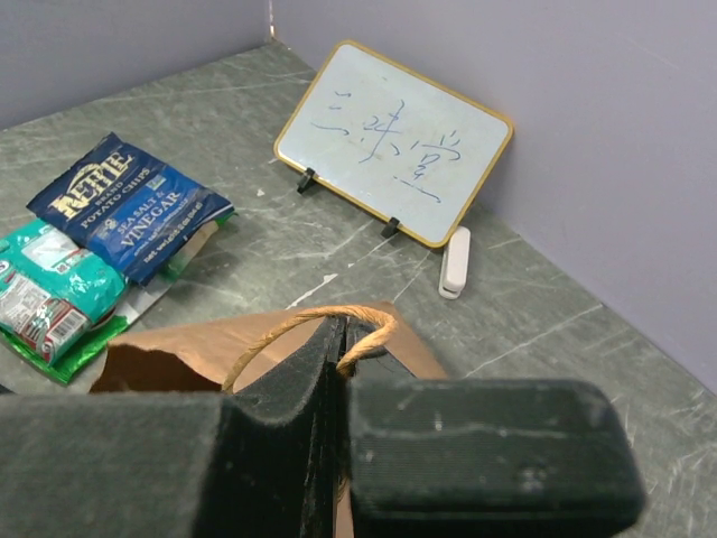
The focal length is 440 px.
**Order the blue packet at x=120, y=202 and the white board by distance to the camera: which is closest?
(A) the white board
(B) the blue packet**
(B) the blue packet

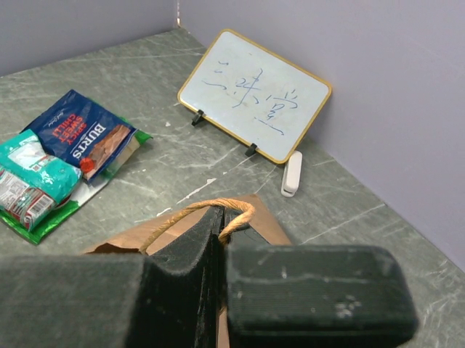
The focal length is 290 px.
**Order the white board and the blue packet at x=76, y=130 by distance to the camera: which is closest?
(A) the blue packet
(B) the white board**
(A) the blue packet

